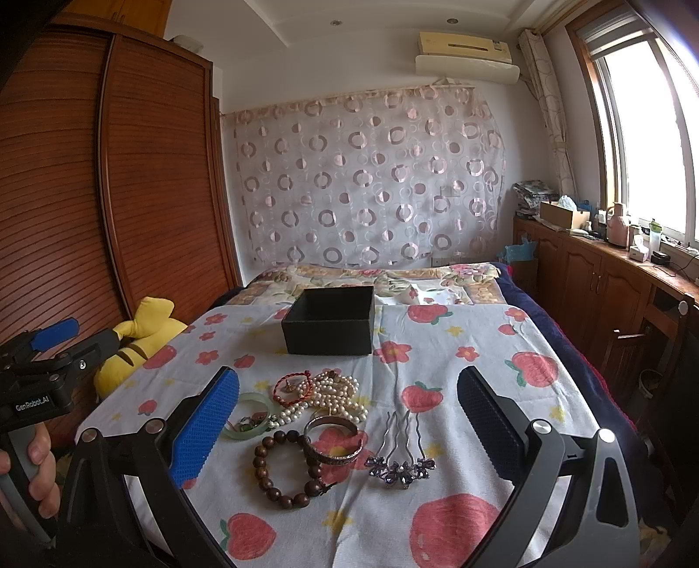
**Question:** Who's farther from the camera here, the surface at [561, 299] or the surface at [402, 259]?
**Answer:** the surface at [402, 259]

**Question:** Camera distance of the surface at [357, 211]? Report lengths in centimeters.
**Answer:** 213 cm

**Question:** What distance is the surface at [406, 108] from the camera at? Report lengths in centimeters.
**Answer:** 173 cm

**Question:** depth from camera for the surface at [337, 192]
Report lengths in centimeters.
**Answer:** 208 cm

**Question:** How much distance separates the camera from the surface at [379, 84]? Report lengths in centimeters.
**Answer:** 169 cm

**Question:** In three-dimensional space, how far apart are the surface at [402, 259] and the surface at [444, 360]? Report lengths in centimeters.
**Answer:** 194 cm

